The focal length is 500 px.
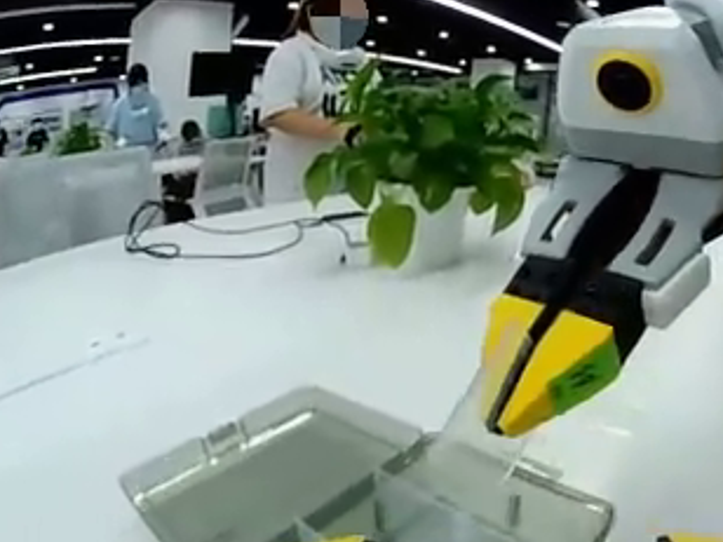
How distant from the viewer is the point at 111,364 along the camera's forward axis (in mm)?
465

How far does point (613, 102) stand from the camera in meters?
0.17

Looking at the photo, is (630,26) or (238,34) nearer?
(630,26)

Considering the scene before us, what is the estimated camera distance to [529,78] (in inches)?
209.14

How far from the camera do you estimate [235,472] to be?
27.6 cm

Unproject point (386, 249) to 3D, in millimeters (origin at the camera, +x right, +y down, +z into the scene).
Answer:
(34, -29, 690)

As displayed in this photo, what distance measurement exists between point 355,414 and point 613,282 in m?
0.21

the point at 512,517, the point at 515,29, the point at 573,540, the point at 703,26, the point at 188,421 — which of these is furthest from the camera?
the point at 515,29

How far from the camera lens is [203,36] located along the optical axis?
512.6 centimetres

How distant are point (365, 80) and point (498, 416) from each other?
68.4 cm

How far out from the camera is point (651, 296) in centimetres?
14.6

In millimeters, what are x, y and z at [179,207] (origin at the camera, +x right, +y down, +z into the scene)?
(-1158, -404, 2941)

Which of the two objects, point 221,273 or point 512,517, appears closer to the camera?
point 512,517

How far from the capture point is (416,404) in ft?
1.28

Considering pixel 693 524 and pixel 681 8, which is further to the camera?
pixel 693 524

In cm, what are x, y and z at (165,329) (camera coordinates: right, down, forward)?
(-23.5, 6.1, 55.0)

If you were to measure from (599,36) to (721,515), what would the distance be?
0.961 ft

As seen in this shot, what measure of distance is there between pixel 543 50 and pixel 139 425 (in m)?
6.24

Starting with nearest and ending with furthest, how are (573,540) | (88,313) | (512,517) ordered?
(573,540) < (512,517) < (88,313)

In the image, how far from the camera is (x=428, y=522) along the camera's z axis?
0.728 feet

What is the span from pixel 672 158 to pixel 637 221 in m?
0.04

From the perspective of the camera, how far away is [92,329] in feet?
1.81
